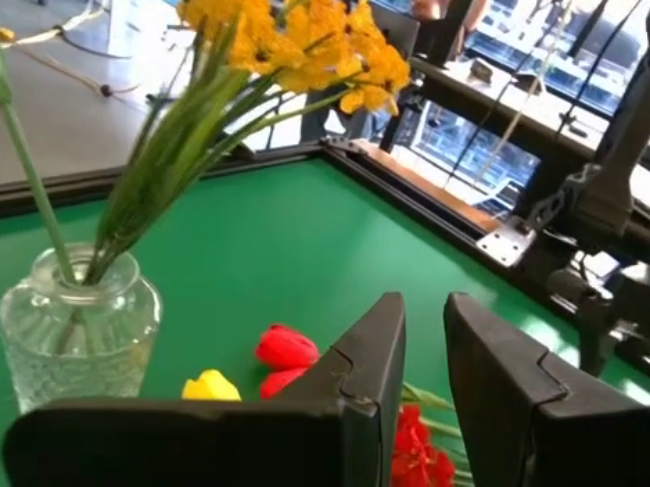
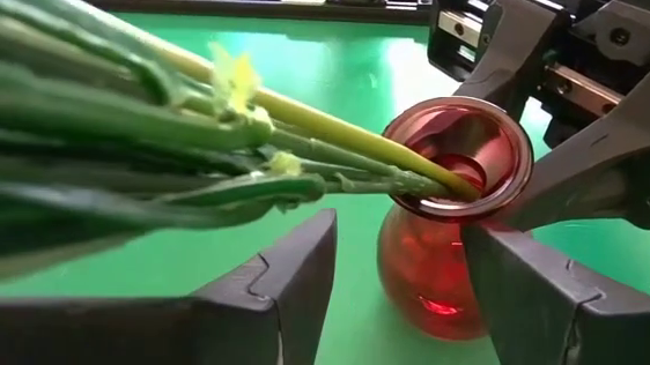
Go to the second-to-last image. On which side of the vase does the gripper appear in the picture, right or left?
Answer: Right.
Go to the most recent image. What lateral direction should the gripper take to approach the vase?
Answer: Right.
